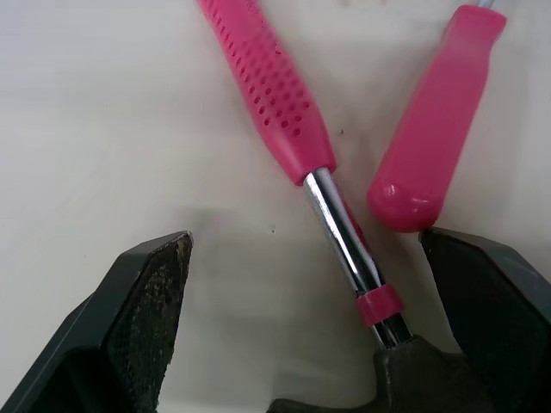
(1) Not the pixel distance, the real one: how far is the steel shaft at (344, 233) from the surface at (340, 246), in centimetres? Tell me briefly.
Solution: It comes to 0.4 cm.
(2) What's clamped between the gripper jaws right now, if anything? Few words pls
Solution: nothing, jaws are open
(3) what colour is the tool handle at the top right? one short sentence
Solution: The handle is pink.
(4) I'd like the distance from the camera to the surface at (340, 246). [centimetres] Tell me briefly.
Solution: Its depth is about 9.5 cm.
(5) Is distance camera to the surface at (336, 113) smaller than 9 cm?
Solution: Nope.
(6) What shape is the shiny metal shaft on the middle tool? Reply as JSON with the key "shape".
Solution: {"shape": "cylindrical"}
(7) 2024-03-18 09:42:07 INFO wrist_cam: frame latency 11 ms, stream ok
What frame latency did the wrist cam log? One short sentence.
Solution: The logged frame latency was 11 ms.
